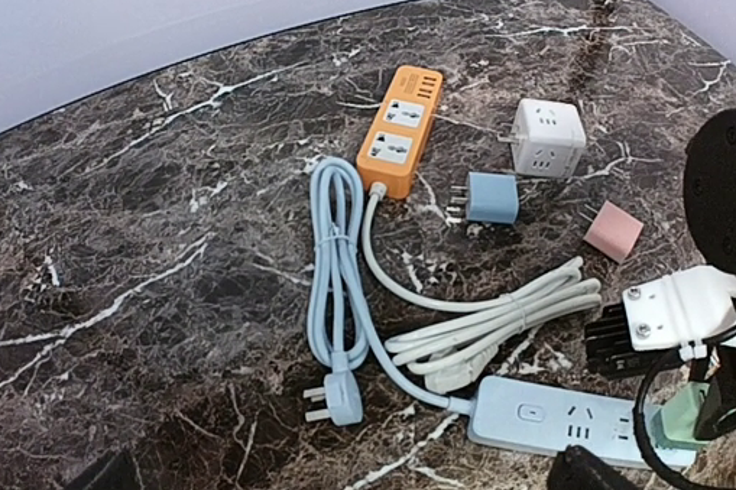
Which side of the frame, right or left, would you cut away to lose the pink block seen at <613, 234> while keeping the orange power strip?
right
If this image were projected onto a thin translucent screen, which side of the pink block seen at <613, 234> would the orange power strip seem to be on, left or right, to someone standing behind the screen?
right
